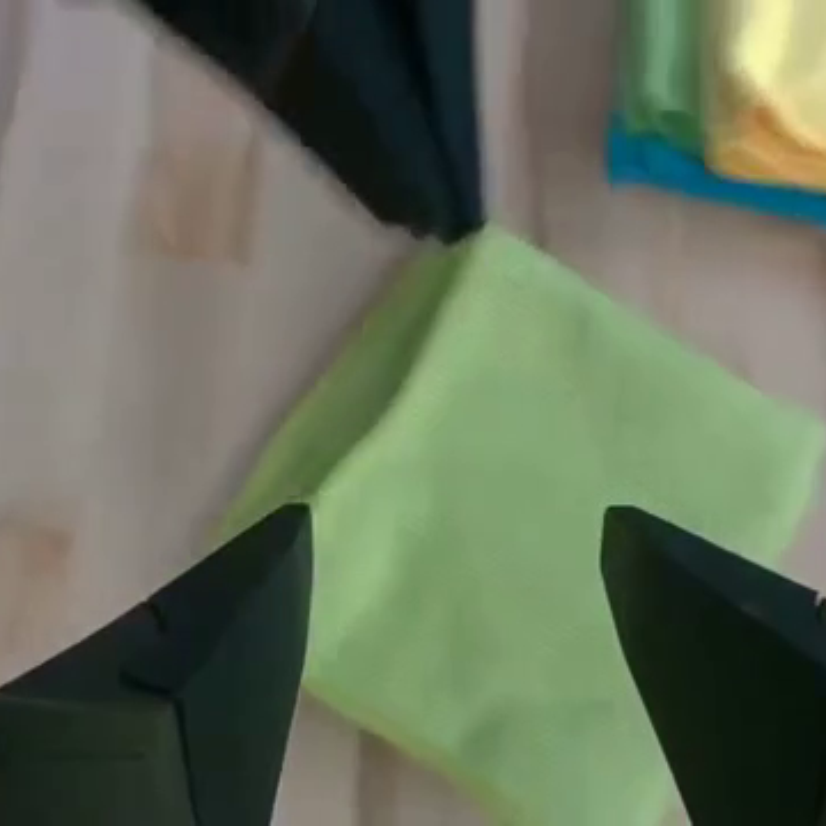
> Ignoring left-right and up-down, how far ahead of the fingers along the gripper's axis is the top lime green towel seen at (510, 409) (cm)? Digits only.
14.0
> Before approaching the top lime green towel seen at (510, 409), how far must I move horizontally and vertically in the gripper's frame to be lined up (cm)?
2.3 to the right and 3.2 down
